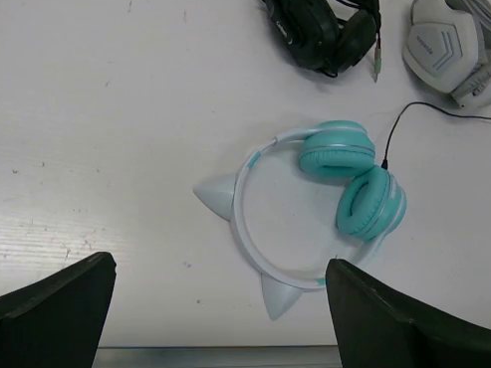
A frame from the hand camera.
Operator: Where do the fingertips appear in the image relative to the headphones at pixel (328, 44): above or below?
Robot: below
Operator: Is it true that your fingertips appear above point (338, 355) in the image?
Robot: yes
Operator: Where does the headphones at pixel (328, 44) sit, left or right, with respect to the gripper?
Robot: right
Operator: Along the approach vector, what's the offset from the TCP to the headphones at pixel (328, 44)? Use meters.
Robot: 0.365
